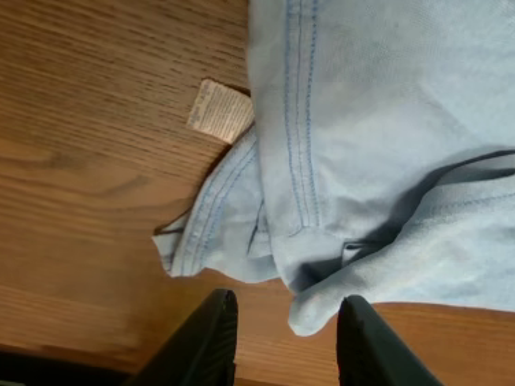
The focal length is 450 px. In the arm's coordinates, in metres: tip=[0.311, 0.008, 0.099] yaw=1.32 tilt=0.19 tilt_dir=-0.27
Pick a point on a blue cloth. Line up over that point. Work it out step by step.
Blue cloth: at (475, 164)
Where the gripper would land: (290, 91)
Offset right in the picture ≈ 0.082 m
Offset up in the picture ≈ -0.037 m
Picture right, in the arm's axes = (cos(yaw), sin(yaw)) = (cos(1.32), sin(1.32)) = (0.248, 0.969)
Picture up, in the arm's axes = (-sin(yaw), cos(yaw)) = (-0.969, 0.248)
Move = offset right * picture right + offset up * picture up = 0.082 * (0.248, 0.969) + (-0.037) * (-0.969, 0.248) = (0.056, 0.070) m
New position = tip + move = (0.311, 0.008) + (0.056, 0.070) = (0.367, 0.078) m
Distance to move = sqrt(0.056^2 + 0.070^2) = 0.090 m
Lined up already (within 0.02 m)? 0.090 >= 0.02, so no
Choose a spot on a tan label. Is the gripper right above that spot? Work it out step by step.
Tan label: at (221, 118)
Where the gripper would land: (290, 91)
Offset right in the picture ≈ -0.030 m
Offset up in the picture ≈ -0.019 m
Picture right, in the arm's axes = (cos(yaw), sin(yaw)) = (cos(1.32), sin(1.32)) = (0.248, 0.969)
Picture up, in the arm's axes = (-sin(yaw), cos(yaw)) = (-0.969, 0.248)
Move = offset right * picture right + offset up * picture up = -0.030 * (0.248, 0.969) + (-0.019) * (-0.969, 0.248) = (0.011, -0.034) m
New position = tip + move = (0.311, 0.008) + (0.011, -0.034) = (0.322, -0.026) m
Distance to move = sqrt(0.011^2 + (-0.034)^2) = 0.036 m
Lined up (within 0.02 m)? 0.036 >= 0.02, so no
